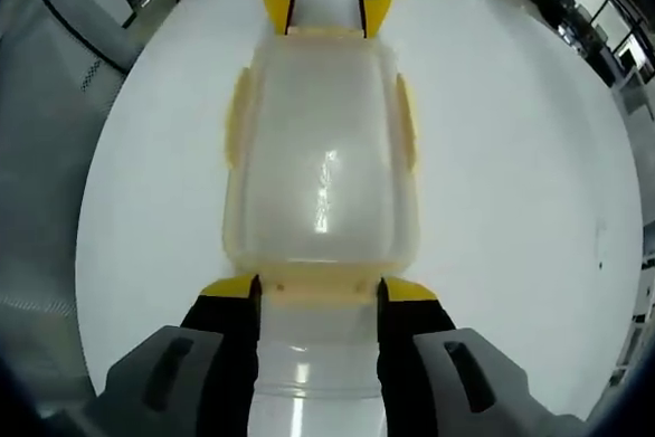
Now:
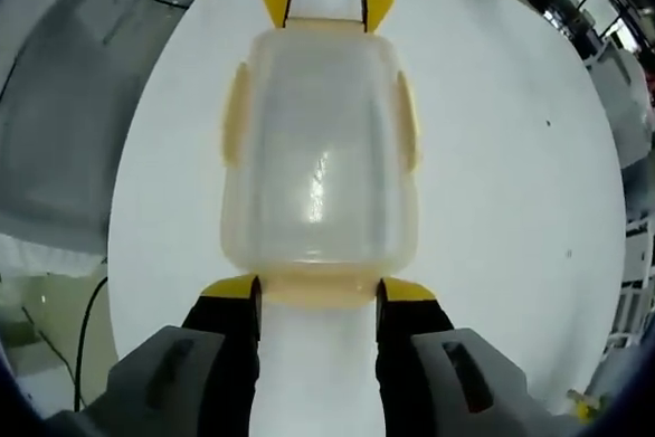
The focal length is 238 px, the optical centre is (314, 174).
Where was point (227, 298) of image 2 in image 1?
on the gripper
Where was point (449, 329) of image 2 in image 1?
on the gripper
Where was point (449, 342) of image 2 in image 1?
on the gripper
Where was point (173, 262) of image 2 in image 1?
out of view
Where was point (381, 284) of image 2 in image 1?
on the gripper
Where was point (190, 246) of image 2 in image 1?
out of view
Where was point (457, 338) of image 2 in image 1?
on the gripper
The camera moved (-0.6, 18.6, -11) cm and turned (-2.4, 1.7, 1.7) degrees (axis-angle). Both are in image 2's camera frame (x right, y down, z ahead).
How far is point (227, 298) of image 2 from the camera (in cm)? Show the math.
In image 1: it moves with the camera, so can't triangulate
Estimated depth ≈ 8.0 cm
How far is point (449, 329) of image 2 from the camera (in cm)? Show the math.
In image 1: it moves with the camera, so can't triangulate
Estimated depth ≈ 5.9 cm
